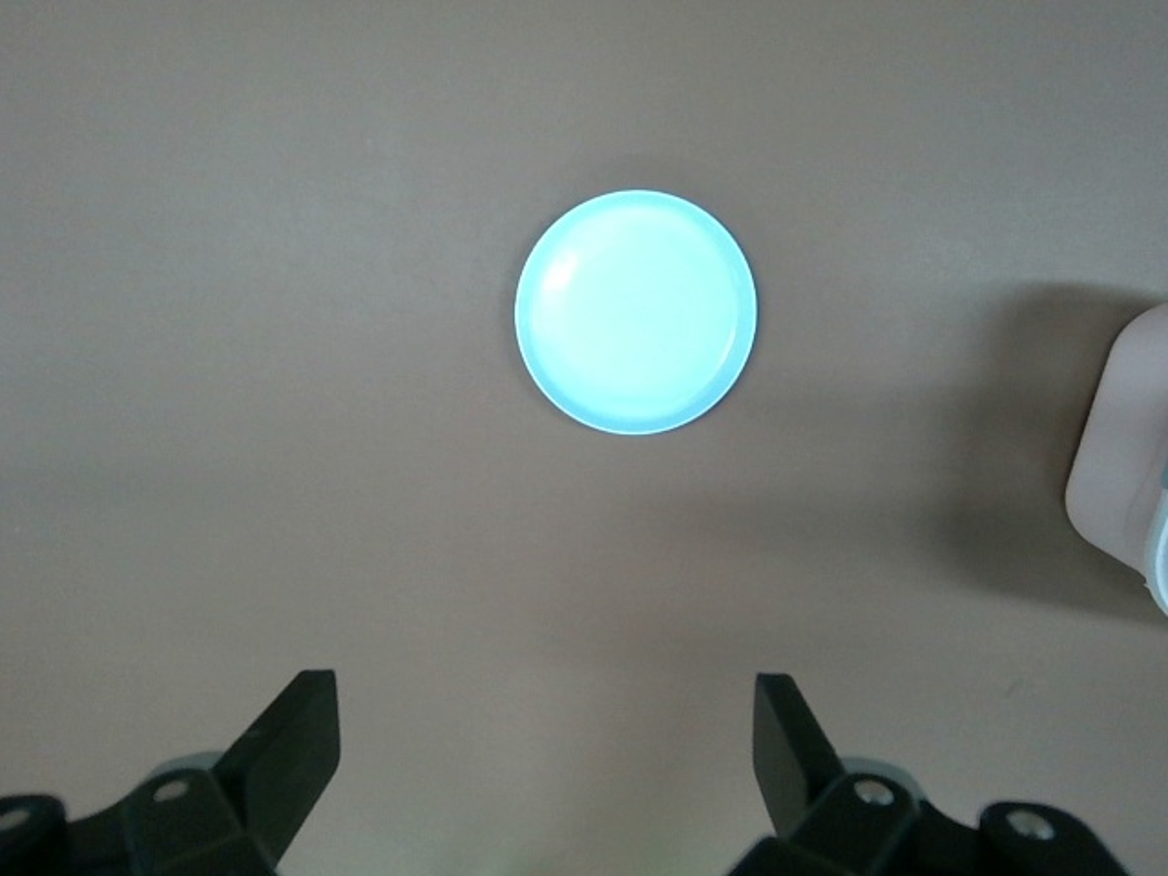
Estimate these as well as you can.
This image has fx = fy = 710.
<question>Width of the light blue plate please. I need it in mm.</question>
<answer>186mm</answer>
<question>Depth reading at the light blue plate, in mm?</question>
<answer>550mm</answer>
